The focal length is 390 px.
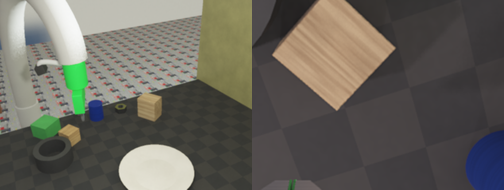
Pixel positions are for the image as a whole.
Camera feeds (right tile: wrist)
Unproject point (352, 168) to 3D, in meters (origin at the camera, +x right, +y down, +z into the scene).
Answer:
(-0.018, 0.051, 0.275)

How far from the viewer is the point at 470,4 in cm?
25.6

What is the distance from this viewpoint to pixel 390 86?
0.864 ft

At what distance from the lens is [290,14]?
240 millimetres

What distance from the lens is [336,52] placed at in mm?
205

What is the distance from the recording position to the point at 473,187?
0.294m

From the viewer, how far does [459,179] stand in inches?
11.43

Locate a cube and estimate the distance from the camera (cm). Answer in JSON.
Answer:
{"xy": [333, 49], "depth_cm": 20.4}

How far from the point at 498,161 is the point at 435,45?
0.270ft

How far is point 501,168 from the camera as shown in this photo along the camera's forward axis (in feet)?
0.808

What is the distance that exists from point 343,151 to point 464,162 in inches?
3.40

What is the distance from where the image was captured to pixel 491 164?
0.256m

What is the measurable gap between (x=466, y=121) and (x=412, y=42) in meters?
0.068

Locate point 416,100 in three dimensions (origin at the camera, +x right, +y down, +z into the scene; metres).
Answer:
(0.026, 0.003, 0.269)
